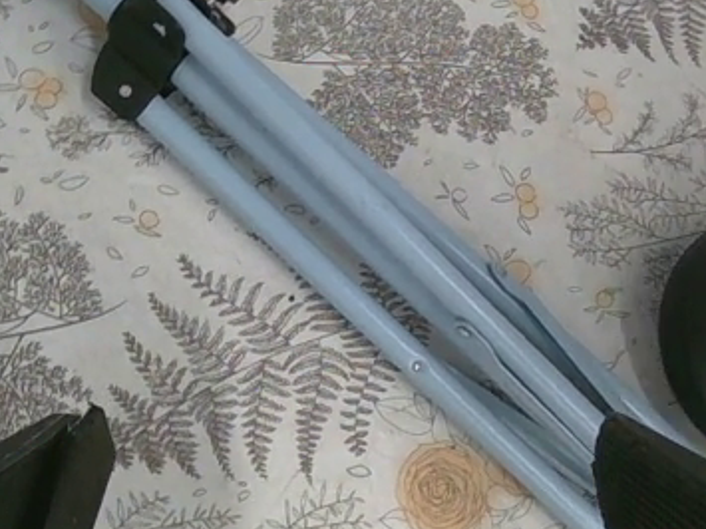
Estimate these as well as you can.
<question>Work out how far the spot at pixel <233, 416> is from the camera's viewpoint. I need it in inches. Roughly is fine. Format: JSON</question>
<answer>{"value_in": 13}</answer>
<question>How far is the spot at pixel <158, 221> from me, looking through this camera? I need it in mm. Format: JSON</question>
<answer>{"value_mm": 339}</answer>
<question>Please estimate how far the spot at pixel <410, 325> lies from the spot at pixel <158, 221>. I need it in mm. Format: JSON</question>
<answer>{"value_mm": 110}</answer>
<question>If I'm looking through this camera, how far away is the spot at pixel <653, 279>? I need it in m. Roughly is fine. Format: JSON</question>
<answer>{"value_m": 0.39}</answer>
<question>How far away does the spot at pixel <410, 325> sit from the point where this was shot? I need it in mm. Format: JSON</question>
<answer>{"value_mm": 354}</answer>
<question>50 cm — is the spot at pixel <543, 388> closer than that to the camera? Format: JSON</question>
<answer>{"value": true}</answer>
